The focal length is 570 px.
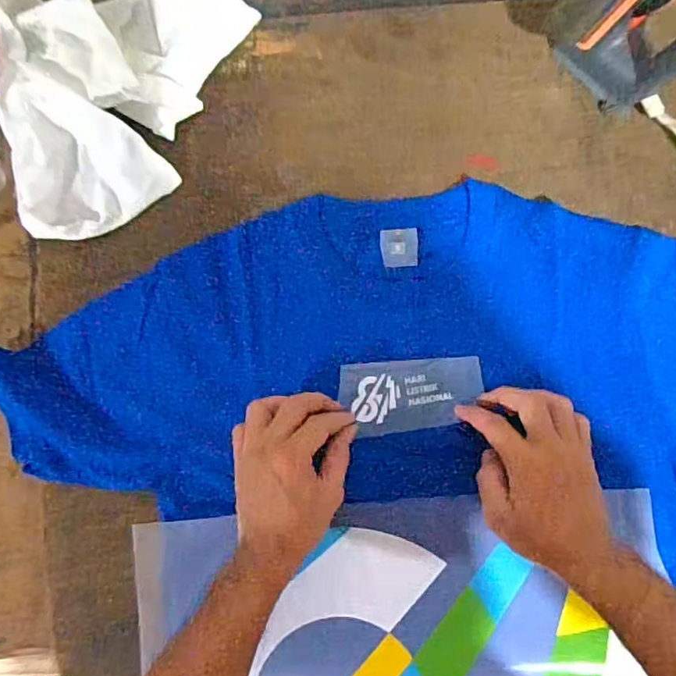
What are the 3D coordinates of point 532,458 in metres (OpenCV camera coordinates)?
(0.149, 0.092, 0.421)

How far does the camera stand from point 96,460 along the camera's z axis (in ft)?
1.652

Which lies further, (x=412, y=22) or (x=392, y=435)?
(x=412, y=22)

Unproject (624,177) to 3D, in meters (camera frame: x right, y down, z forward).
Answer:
(0.259, -0.142, 0.527)

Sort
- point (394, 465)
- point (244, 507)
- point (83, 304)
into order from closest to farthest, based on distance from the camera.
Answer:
point (244, 507) < point (394, 465) < point (83, 304)

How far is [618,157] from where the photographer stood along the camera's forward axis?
532 mm

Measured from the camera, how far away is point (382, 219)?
1.739ft

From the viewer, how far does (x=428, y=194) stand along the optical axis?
21.13 inches

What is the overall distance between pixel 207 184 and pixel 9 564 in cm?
38.5

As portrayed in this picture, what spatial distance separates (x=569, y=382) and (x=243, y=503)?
29.2 cm

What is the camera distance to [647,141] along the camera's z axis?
53.0 centimetres

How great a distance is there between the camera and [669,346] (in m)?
0.484

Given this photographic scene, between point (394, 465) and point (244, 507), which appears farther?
point (394, 465)

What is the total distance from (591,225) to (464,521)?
28.2cm

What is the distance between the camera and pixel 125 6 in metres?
0.610

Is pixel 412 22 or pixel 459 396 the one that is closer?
pixel 459 396

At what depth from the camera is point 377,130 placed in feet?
1.850

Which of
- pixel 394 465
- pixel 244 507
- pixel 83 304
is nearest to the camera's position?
pixel 244 507

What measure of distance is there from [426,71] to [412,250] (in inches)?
6.87

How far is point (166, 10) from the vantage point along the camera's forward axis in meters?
0.598

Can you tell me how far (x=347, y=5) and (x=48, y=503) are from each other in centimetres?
53.3

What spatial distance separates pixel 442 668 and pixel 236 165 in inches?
18.84

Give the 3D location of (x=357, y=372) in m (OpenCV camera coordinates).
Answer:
(0.017, 0.032, 0.504)
